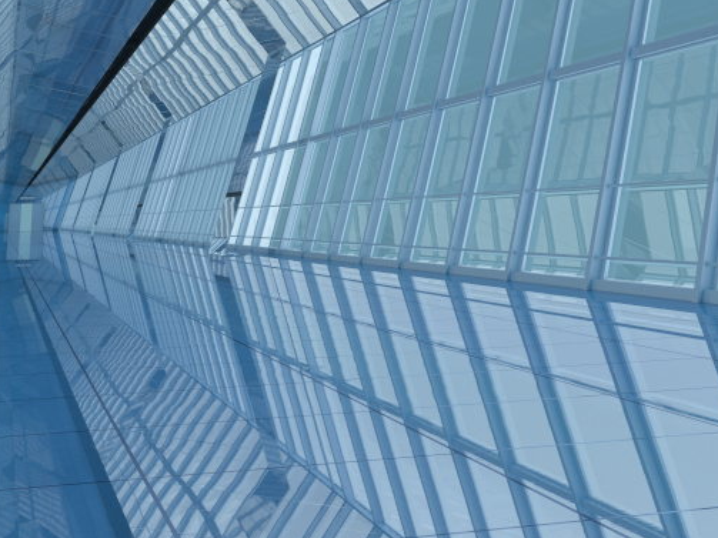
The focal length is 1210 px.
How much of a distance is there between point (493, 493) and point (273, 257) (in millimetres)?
20279

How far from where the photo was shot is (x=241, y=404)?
559cm

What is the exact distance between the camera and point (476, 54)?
35666 mm

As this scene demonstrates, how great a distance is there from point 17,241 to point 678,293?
43.0 m

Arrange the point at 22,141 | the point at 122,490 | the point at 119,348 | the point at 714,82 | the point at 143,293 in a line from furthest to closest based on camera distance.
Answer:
the point at 22,141
the point at 714,82
the point at 143,293
the point at 119,348
the point at 122,490

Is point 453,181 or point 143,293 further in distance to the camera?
point 453,181

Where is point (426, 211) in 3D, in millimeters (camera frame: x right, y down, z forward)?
(1791, -1466, 33983)

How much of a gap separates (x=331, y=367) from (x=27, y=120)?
34.8m

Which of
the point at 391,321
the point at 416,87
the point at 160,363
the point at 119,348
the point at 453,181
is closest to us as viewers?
the point at 160,363

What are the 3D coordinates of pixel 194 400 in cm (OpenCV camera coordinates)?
(-70, 52, 575)

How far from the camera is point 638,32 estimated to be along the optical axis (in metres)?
12.5

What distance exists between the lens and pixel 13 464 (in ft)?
14.5

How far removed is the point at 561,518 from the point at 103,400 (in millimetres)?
2832

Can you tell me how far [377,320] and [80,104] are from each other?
78.8 feet

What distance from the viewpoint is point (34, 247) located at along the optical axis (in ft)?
127

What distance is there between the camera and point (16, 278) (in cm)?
1786

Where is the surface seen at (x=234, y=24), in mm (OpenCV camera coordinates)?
(-2141, -3962, 20879)

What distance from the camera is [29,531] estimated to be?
3.51 meters

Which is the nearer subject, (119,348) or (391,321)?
(119,348)

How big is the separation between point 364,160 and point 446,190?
3.92 metres

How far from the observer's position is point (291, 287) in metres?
14.0

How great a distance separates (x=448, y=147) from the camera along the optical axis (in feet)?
113
